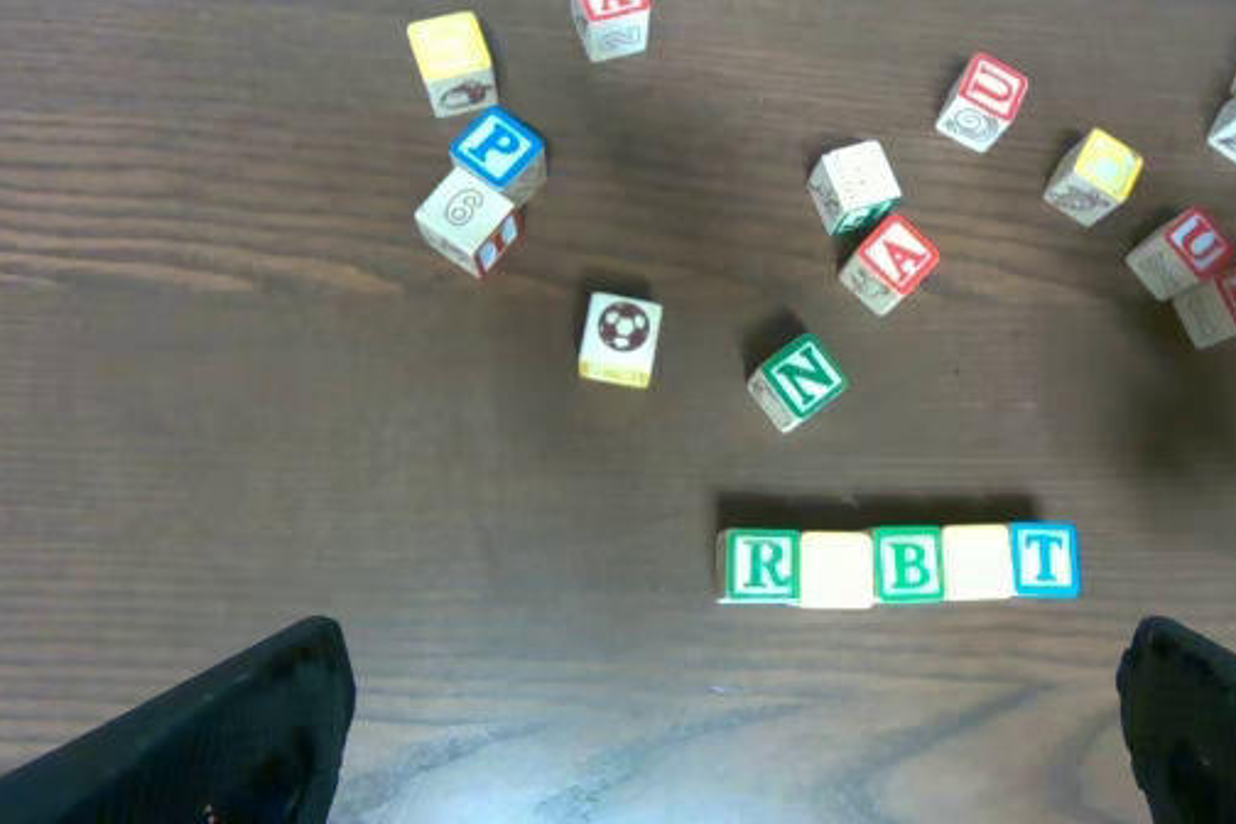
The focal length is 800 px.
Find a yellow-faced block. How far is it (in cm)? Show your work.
Position in the image: (835, 553)
Edge pixels: (837, 533), (837, 606)
Apparent size = 606 - 533 = 73 px
Real size ≈ 2.9 cm
Distance from the camera = focal length × real size / apparent size = 800 × 2.9 / 73 = 31.8 cm
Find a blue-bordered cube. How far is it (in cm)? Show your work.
Position in the image: (496, 148)
Edge pixels: (467, 128), (540, 182)
Apparent size = √((540 - 467)² + (182 - 128)²) = 91 px
Real size ≈ 3.7 cm
Distance from the camera = focal length × real size / apparent size = 800 × 3.7 / 91 = 32.5 cm
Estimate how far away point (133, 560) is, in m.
0.307
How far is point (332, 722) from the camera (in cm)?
9.3
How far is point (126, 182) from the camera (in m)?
0.341
